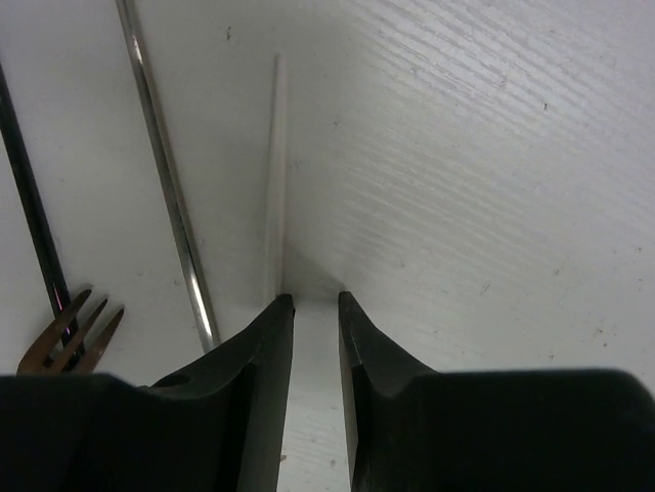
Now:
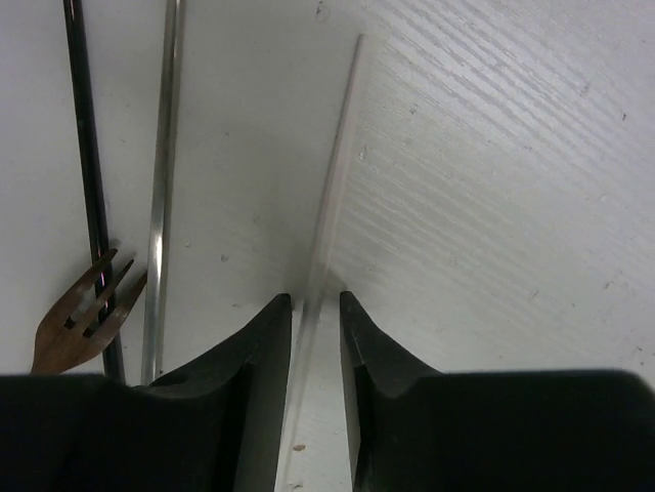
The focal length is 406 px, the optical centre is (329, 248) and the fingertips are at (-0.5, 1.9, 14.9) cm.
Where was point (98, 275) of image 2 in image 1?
[73, 316]
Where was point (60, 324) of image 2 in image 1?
[39, 363]
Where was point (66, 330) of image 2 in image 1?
[44, 368]
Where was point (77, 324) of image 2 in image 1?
[55, 362]
